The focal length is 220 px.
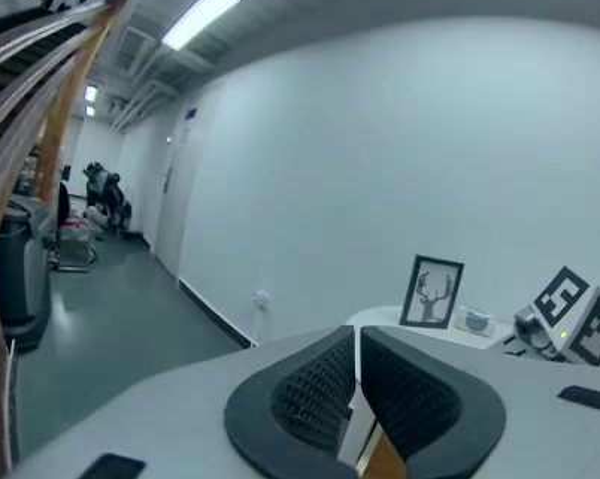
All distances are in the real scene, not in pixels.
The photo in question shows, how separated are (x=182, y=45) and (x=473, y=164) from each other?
2.602 meters

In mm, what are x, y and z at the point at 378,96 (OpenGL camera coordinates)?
(364, 717, -941)

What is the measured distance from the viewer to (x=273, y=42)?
1.555m

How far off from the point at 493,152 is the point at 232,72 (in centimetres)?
235.7

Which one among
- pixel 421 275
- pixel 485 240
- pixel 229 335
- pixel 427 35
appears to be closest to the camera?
pixel 421 275

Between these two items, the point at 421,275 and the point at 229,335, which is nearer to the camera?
the point at 421,275

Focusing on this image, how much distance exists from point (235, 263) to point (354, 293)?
0.912 metres

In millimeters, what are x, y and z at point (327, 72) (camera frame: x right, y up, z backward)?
(125, 1013, -1156)

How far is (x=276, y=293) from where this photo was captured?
4.327 ft

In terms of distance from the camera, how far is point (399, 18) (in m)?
0.857

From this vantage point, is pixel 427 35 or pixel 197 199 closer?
pixel 427 35

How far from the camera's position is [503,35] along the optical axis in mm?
513

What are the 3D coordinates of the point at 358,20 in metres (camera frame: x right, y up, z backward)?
(0.300, 1.407, -1.029)

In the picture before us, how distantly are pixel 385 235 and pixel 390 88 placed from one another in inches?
28.77

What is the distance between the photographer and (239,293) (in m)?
1.552

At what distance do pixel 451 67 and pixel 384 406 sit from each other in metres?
1.230

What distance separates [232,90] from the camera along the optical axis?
6.093ft

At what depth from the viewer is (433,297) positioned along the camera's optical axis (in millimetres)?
546

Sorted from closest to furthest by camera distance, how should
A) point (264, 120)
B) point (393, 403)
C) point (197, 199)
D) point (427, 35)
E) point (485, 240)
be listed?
point (393, 403)
point (485, 240)
point (427, 35)
point (264, 120)
point (197, 199)

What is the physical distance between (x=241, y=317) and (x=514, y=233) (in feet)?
5.247

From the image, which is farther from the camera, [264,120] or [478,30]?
[264,120]

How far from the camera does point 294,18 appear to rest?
143.4 centimetres

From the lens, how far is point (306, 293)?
3.878 ft
